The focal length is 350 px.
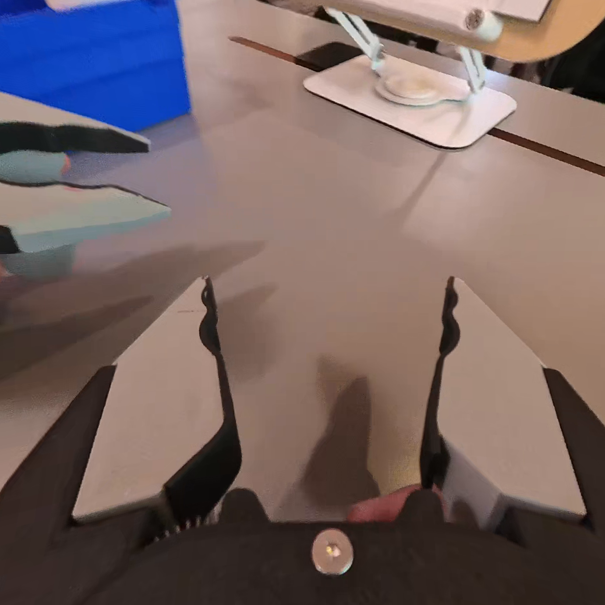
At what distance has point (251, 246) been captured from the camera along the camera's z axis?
269mm

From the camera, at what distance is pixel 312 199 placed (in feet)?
0.996

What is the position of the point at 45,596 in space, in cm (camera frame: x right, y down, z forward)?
(-3.5, 4.0, 5.1)

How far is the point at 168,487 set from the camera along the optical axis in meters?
0.063

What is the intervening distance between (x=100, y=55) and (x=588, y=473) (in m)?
0.412

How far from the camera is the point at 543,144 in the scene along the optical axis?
1.173 feet

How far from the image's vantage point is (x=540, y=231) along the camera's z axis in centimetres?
27.3

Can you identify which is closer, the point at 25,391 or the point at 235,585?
the point at 235,585

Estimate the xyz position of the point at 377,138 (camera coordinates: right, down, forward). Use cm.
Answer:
(8.1, -17.1, 36.7)

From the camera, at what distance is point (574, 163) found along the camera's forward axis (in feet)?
1.098

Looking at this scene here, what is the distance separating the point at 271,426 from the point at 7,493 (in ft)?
0.423

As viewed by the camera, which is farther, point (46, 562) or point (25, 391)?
point (25, 391)

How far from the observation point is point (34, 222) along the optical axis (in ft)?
0.491

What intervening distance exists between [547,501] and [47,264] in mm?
215

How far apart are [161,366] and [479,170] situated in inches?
13.65

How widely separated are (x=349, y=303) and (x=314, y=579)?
7.58 inches

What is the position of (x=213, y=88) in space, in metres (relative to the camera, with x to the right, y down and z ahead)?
(-0.105, -0.259, 0.443)

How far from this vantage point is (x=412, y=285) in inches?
9.50

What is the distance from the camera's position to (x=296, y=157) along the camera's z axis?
0.346 metres

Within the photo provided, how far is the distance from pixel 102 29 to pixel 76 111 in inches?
2.75
